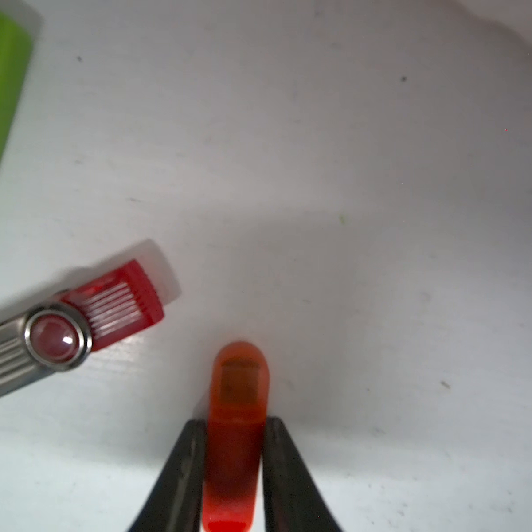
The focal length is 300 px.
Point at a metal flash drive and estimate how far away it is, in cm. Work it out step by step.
Pixel: (44, 342)
Opposite edges: (46, 300), (78, 365)
Apparent size = sqrt((78 - 46)^2 + (365 - 300)^2) = 72 px
True size ≈ 1.8 cm
Distance = focal length * true size / apparent size = 300 * 1.8 / 72 = 7.5 cm
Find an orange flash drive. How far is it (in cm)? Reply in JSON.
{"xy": [241, 373], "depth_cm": 8.5}
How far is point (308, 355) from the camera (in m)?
0.091
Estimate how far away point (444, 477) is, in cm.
10.4
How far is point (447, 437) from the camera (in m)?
0.100
